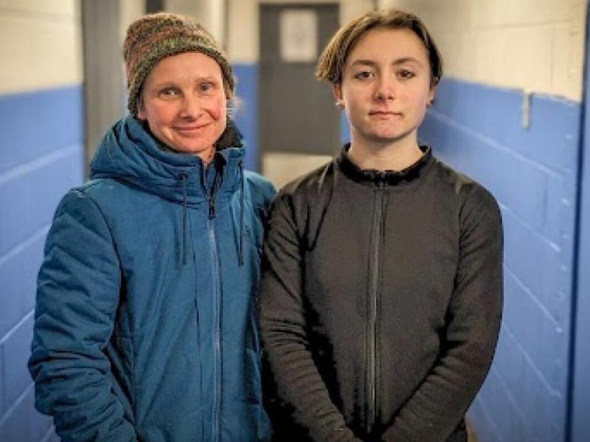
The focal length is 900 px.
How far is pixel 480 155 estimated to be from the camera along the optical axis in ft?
11.3

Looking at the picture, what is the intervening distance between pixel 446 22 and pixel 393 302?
2.99 meters

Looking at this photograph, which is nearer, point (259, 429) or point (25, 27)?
point (259, 429)

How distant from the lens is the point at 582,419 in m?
2.24

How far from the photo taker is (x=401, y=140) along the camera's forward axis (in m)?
1.66

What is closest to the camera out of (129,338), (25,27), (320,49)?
(129,338)

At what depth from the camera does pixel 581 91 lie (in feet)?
7.20

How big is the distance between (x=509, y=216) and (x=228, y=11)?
7.00 m

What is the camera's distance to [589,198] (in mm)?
2162

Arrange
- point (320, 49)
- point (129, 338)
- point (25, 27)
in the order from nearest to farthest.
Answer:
1. point (129, 338)
2. point (25, 27)
3. point (320, 49)

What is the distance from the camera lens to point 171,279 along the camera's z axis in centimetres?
156

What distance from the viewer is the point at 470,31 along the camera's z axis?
3.68 metres

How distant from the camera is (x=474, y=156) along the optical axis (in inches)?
140

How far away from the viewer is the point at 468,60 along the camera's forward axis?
12.3 feet

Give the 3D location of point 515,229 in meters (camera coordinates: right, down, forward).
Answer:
(0.71, 0.03, 2.89)

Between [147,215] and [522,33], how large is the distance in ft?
5.43

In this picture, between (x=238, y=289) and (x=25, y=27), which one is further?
(x=25, y=27)

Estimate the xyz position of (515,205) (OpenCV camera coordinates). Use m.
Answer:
(0.71, -0.05, 2.88)

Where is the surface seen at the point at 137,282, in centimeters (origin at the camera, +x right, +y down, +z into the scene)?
(-27, 10, 154)

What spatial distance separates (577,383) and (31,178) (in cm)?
157

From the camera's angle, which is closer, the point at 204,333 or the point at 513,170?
the point at 204,333

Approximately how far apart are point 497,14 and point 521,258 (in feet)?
2.96

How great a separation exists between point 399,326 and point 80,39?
2086 millimetres
